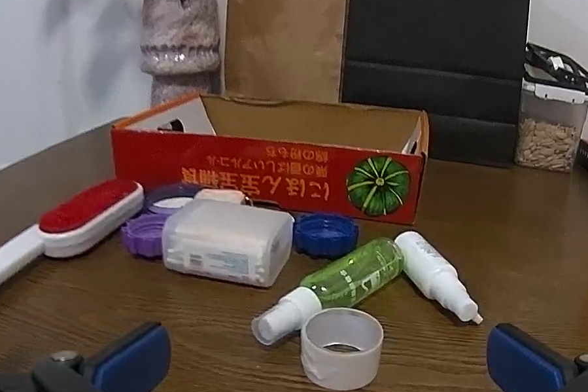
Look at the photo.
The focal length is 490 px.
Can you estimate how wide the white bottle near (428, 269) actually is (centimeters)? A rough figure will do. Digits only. 3
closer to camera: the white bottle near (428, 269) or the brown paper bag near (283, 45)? white bottle
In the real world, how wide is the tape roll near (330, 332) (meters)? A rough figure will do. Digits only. 0.04
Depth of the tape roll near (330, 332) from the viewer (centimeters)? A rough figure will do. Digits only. 28
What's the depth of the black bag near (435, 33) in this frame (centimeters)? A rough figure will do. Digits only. 63
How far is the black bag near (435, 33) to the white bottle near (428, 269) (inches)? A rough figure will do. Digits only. 17
